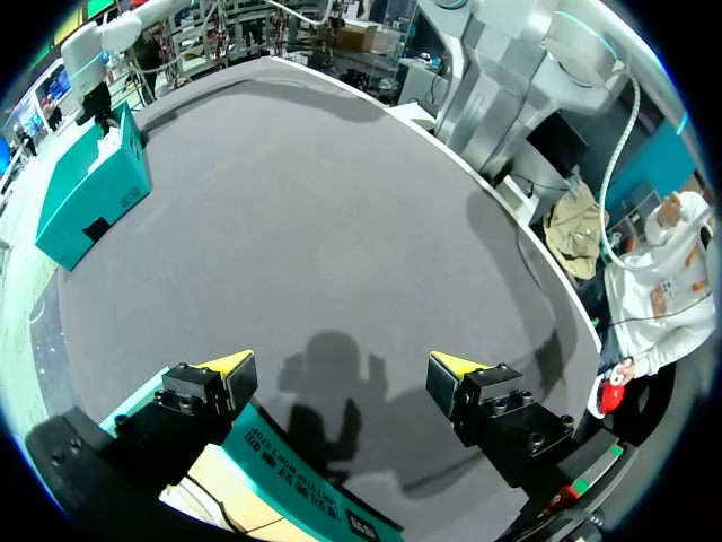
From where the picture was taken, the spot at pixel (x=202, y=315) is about 0.28 m away.
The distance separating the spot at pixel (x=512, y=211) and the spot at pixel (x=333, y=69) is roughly 2.77 m.
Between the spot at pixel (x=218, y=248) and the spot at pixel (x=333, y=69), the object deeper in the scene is the spot at pixel (x=333, y=69).
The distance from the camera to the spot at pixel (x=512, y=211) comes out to 0.47 m.
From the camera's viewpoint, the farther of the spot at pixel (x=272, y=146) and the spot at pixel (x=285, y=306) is the spot at pixel (x=272, y=146).
